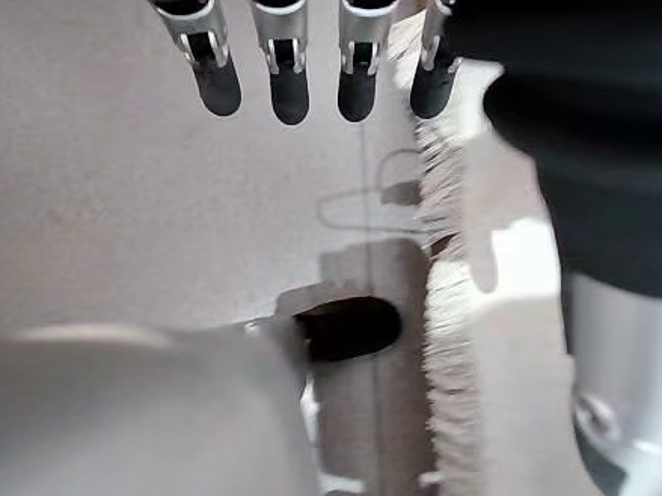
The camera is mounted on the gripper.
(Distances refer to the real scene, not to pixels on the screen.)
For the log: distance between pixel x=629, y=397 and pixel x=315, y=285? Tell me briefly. Roughly 50.1 cm.
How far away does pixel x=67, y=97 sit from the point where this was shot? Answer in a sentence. I'd estimate 63.2 cm.
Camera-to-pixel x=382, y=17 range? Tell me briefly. Roughly 13.9 cm from the viewpoint.
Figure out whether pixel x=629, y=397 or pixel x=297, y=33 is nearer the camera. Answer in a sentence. Pretty sure it's pixel x=629, y=397.
